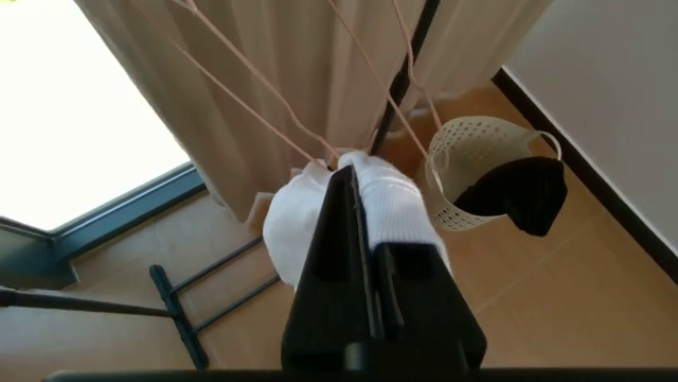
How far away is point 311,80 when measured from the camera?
0.89m

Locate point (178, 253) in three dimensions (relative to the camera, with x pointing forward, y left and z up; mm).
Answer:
(1255, 568, -227)

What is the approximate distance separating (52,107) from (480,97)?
1648 millimetres

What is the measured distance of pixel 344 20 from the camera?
729mm

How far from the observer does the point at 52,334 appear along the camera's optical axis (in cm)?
113.2

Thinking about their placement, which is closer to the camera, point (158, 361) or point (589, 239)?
point (158, 361)

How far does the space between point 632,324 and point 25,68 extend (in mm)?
2035

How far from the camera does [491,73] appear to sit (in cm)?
163.3

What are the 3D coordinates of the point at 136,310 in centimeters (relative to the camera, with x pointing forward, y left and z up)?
(92.7, 53.5, -32.3)

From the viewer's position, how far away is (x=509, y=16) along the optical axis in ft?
4.08

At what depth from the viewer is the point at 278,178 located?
1252mm

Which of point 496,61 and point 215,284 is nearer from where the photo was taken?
point 215,284

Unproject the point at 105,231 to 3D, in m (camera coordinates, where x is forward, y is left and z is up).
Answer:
(1.204, 0.803, -0.145)

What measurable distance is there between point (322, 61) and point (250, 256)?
30.02 inches

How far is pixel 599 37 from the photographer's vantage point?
1241 mm

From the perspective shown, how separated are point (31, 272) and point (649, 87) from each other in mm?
2095

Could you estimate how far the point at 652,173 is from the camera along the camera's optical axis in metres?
1.32

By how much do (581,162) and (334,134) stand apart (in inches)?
45.68

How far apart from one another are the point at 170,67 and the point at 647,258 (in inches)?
73.72

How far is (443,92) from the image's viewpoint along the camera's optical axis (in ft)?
5.20
